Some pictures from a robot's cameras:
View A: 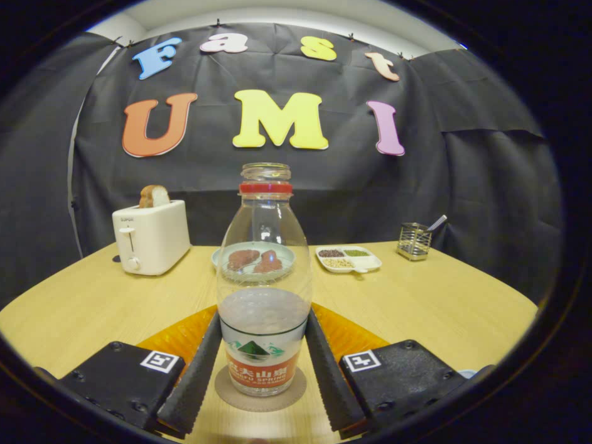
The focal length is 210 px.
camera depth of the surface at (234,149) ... 629 mm
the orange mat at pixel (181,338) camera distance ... 82 mm
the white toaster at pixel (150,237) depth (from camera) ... 337 mm
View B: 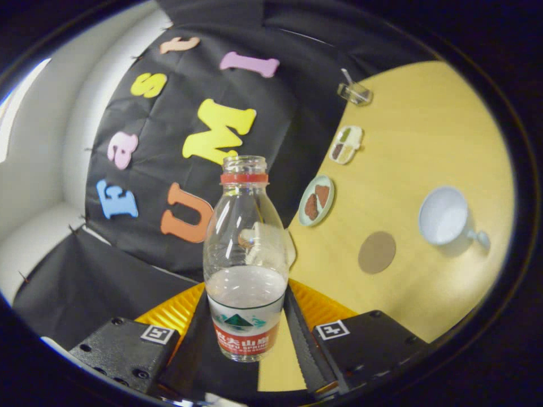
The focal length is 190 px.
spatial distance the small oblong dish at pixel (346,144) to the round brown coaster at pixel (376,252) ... 412 mm
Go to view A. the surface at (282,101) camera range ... 659 mm
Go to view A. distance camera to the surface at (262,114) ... 643 mm
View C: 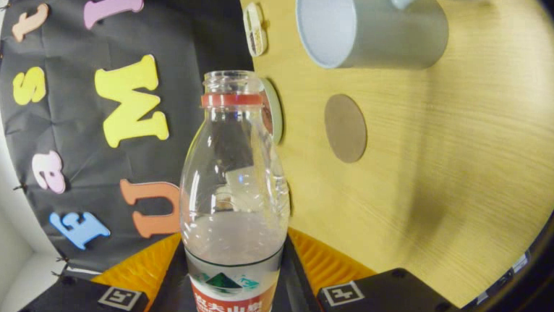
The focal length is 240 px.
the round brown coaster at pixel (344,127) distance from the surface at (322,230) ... 259 mm
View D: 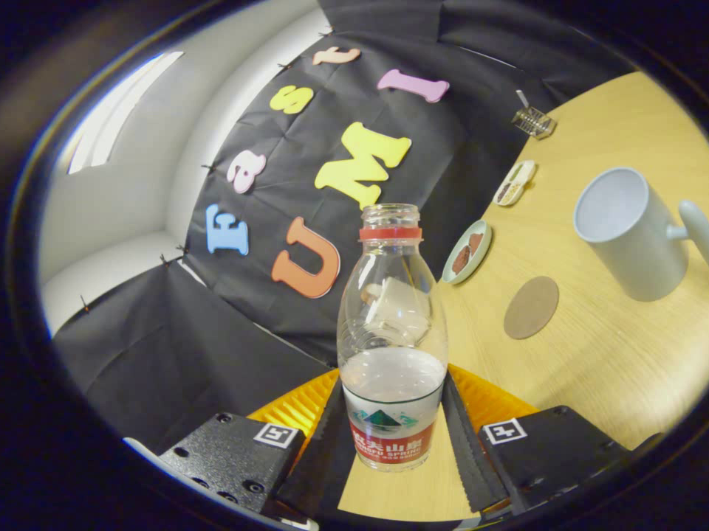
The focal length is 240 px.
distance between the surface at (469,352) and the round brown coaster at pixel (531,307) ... 131 mm
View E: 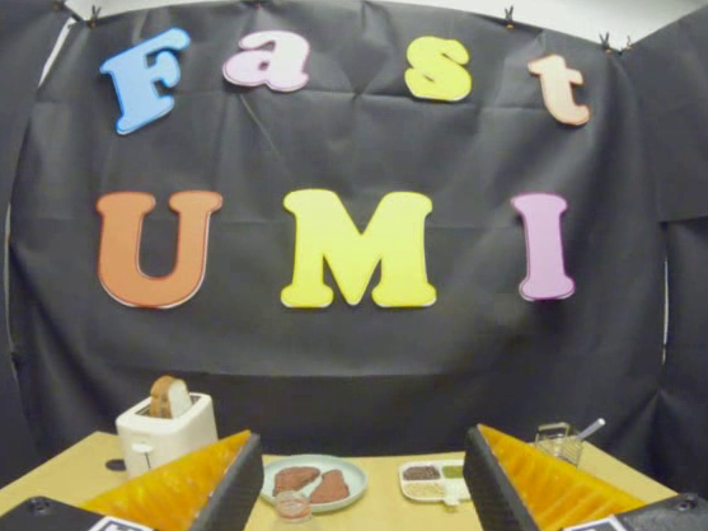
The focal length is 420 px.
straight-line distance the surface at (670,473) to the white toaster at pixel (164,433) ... 1342 mm
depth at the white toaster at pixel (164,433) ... 541 mm
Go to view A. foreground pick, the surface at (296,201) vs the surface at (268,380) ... The surface at (268,380)
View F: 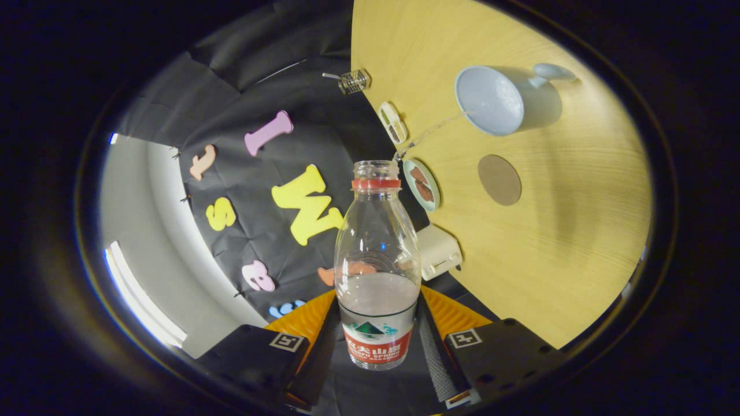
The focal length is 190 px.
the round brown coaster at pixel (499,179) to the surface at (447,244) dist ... 343 mm
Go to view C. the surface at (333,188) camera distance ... 387 mm
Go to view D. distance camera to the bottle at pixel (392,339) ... 99 mm
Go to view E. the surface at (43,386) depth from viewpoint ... 779 mm
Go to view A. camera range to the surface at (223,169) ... 625 mm
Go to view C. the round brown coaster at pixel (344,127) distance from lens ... 317 mm
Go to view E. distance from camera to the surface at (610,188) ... 1055 mm
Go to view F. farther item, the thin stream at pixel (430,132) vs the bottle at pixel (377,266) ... The thin stream
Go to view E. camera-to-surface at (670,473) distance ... 822 mm
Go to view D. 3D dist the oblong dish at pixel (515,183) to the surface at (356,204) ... 556 mm
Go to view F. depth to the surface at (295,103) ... 739 mm
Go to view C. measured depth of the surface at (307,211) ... 522 mm
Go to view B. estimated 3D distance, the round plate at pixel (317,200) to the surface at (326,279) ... 300 mm
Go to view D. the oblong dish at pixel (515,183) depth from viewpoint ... 467 mm
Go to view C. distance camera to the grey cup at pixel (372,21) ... 99 mm
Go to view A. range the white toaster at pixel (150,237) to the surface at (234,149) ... 441 mm
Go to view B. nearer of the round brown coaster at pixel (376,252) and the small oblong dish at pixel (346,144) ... The round brown coaster
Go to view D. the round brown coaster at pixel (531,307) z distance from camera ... 245 mm
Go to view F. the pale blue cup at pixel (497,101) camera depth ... 96 mm
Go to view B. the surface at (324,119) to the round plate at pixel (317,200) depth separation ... 148 mm
